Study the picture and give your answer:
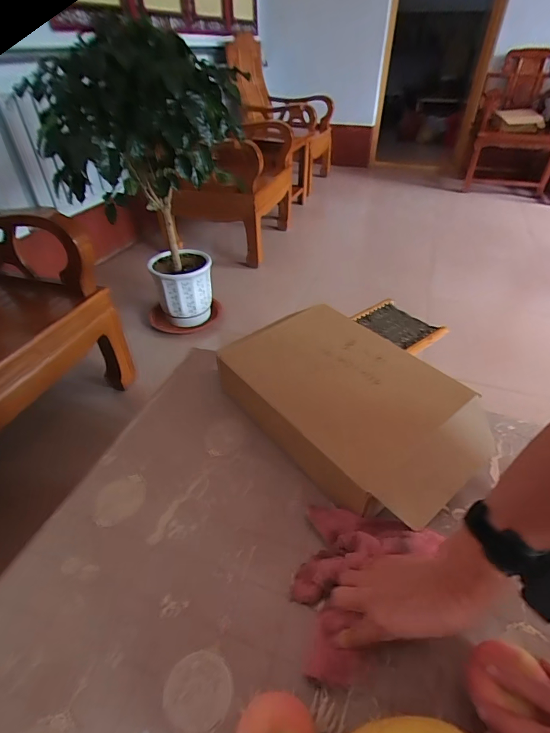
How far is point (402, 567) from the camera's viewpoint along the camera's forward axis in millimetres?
418

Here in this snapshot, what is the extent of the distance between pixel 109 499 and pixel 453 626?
0.468 meters

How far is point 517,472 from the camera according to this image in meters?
0.345

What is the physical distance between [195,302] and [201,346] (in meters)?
0.207

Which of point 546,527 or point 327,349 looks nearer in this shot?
point 546,527

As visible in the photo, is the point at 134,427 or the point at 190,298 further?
the point at 190,298

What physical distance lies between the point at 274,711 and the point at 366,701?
11.5 cm

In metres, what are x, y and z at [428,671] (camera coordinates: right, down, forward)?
(0.167, 0.330, 0.411)

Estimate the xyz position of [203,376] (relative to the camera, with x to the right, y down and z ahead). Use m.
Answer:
(-0.148, 0.021, 0.785)

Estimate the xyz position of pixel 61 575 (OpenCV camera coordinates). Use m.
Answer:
(-0.268, 0.262, 0.479)

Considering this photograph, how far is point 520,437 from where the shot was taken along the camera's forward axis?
0.645m

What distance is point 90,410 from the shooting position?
1413 mm

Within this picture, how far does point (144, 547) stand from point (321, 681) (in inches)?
10.41

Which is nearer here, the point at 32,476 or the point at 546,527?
the point at 546,527

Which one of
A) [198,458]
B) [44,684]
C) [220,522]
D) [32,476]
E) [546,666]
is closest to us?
[546,666]

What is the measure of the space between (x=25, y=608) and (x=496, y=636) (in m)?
0.549

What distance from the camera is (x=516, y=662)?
36.0 cm

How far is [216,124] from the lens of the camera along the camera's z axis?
54.55 inches

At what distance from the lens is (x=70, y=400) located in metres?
1.381

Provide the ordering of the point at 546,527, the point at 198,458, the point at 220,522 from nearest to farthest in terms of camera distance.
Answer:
the point at 546,527
the point at 220,522
the point at 198,458

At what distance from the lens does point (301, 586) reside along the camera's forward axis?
1.508 ft

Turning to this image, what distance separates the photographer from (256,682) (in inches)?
15.87

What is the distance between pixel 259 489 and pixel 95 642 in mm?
262
